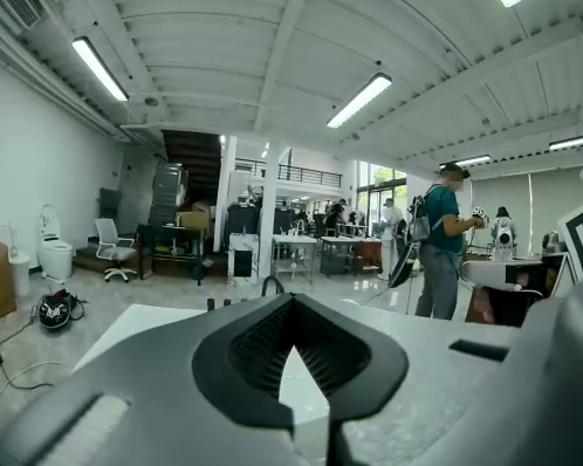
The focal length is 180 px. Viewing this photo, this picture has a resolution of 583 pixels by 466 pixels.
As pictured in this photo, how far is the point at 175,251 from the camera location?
2666mm

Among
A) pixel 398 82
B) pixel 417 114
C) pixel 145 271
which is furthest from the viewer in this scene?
pixel 145 271

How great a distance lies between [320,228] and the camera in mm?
4155

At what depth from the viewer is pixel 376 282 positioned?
332.3 cm

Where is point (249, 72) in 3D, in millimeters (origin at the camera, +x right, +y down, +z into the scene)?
(-517, -1912, 1582)

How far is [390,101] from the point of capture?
1.845 m

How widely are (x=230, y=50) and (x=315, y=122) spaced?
6.048 ft

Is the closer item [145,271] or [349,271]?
[145,271]

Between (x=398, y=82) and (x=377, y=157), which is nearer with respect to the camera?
(x=398, y=82)

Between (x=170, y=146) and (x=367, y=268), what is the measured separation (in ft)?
17.361

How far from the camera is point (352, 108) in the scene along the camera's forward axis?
1.768m

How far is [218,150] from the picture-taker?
3.487 meters

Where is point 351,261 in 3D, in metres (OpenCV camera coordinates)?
(1.392, 0.685, 3.997)

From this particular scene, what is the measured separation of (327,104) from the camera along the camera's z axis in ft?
7.122

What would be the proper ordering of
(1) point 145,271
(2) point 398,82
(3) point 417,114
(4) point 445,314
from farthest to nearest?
1. (1) point 145,271
2. (3) point 417,114
3. (2) point 398,82
4. (4) point 445,314

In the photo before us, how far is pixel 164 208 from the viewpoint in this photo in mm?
2851

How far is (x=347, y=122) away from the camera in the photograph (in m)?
2.604

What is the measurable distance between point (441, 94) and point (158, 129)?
183.13 inches

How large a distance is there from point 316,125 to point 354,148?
1.210 m

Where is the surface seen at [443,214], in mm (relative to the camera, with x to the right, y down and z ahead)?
(1116, -104, 1058)

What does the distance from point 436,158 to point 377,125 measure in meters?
2.385

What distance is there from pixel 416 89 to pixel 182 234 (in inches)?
153.26

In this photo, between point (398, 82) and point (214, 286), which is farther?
point (214, 286)
